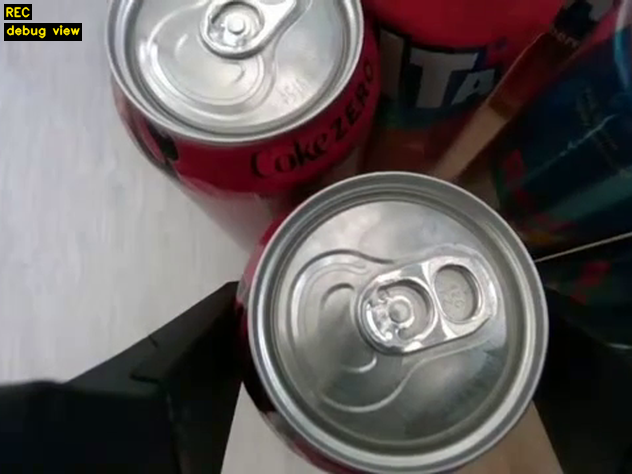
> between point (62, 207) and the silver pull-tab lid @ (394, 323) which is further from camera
Point (62, 207).
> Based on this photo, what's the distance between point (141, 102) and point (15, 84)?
25.4cm.
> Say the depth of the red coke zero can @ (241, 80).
8.8cm.
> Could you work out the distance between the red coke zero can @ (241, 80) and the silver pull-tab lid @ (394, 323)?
5.7cm.
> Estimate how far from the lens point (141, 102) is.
8.7cm.
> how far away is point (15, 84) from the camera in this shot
27.7cm.
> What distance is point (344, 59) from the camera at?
8.9cm.
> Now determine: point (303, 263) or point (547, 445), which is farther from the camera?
Point (547, 445).
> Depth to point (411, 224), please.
8.9cm.
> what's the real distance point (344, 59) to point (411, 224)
3.7cm.
